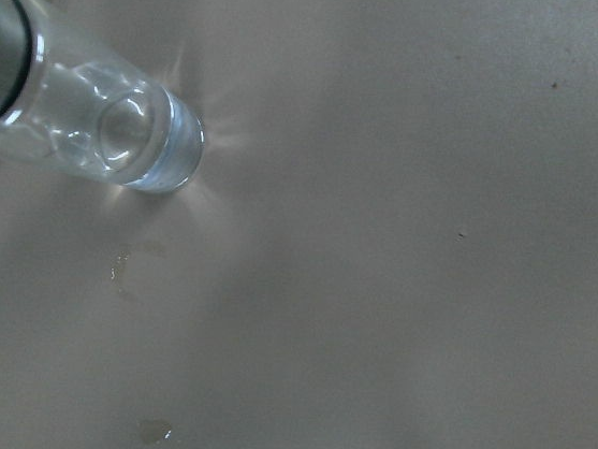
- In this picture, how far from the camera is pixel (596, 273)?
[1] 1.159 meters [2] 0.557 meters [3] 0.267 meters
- [3] 0.267 meters
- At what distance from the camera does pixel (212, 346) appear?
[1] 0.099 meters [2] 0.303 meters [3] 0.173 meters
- [2] 0.303 meters
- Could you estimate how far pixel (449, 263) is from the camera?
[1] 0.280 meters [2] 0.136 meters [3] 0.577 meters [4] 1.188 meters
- [1] 0.280 meters
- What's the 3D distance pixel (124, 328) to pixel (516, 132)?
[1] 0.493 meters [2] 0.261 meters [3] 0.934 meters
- [2] 0.261 meters
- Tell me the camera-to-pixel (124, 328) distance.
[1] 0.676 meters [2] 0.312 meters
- [2] 0.312 meters
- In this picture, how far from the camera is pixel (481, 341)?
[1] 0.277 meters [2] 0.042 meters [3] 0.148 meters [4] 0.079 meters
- [1] 0.277 meters
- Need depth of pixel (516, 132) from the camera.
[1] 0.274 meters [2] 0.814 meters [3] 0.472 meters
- [1] 0.274 meters
